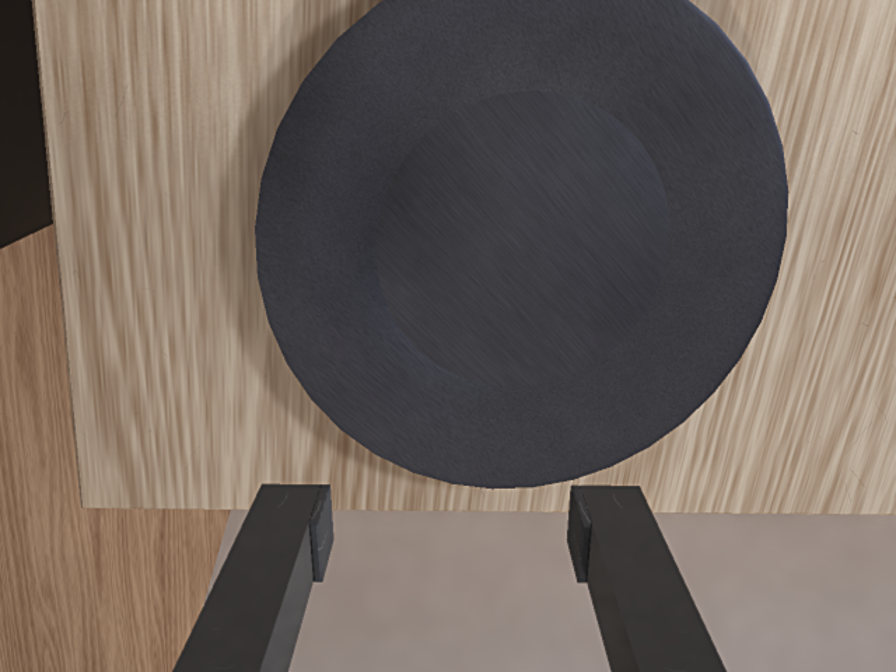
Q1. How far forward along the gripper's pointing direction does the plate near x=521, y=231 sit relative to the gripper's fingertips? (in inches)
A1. 7.9 inches

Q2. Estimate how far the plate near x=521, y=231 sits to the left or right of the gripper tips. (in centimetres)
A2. right: 3.5 centimetres

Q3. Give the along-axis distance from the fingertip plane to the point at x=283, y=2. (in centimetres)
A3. 19.1 centimetres

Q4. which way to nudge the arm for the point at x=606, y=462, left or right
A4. right

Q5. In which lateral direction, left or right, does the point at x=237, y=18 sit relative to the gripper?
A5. left

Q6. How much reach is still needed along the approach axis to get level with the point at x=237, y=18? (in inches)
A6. 7.4 inches

